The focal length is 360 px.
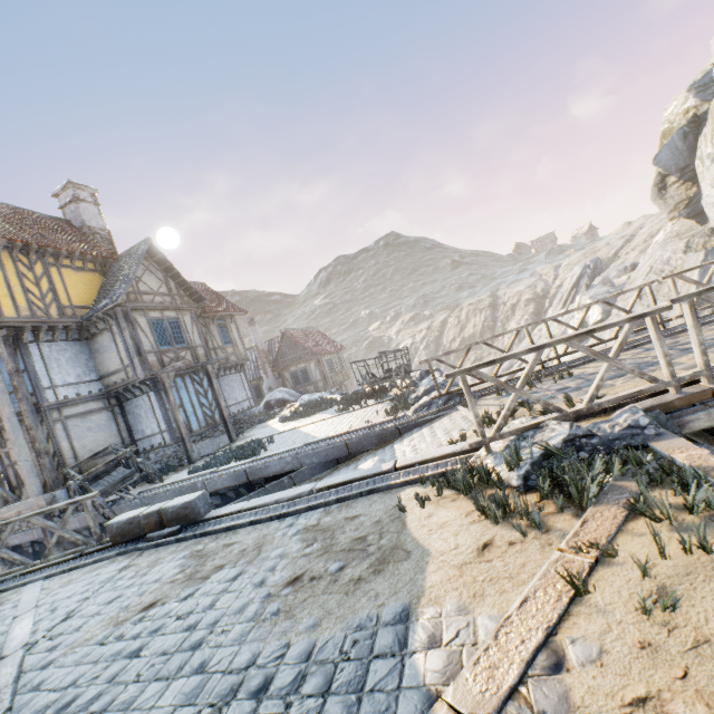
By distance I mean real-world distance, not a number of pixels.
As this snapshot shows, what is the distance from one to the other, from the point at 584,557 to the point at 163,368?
1547 cm

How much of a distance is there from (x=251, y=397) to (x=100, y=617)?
60.7 feet

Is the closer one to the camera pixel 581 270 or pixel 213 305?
pixel 213 305

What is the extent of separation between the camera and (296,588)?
142 inches

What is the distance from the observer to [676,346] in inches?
277

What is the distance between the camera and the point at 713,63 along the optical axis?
2186 centimetres

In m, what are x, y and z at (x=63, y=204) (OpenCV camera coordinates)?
(-14.69, -7.61, 17.84)

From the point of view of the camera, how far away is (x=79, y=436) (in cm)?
1361

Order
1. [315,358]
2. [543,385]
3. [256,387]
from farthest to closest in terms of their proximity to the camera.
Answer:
[256,387]
[315,358]
[543,385]

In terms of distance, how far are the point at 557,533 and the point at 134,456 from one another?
12.9 metres

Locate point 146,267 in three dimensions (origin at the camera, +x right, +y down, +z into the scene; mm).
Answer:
(-9535, -4072, 16188)

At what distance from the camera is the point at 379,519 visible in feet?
14.6

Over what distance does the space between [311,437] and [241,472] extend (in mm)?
2328

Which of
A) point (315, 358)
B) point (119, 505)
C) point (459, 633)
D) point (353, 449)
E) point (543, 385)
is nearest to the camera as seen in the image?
point (459, 633)

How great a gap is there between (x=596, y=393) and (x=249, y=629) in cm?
481

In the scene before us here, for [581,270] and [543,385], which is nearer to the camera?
[543,385]

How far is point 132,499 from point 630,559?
1247 cm

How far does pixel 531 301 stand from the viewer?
53.6 meters

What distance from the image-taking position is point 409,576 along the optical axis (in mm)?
3195

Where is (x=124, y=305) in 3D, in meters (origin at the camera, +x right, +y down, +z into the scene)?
(-9.48, -2.11, 14.55)

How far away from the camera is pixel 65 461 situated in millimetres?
12844

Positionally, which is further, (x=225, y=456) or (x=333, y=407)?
(x=333, y=407)

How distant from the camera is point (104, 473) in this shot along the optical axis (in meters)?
12.8
